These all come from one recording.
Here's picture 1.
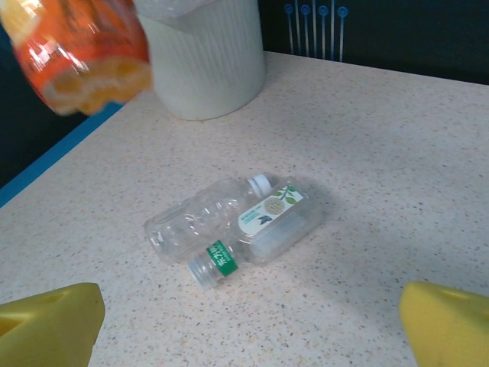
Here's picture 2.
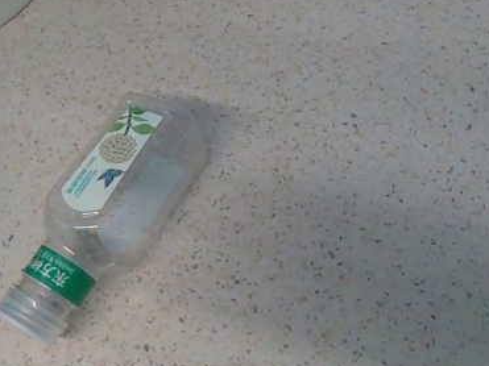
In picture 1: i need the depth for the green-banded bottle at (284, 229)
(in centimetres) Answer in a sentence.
From where the picture was taken, the green-banded bottle at (284, 229) is about 33.0 centimetres away.
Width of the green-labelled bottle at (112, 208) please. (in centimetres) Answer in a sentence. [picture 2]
In reality, the green-labelled bottle at (112, 208) is 7.1 centimetres wide.
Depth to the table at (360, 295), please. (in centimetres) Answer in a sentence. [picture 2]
The distance between the lens and the table at (360, 295) is 29.3 centimetres.
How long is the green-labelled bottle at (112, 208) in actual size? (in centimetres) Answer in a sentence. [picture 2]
At its longest, the green-labelled bottle at (112, 208) measures roughly 16.7 centimetres.
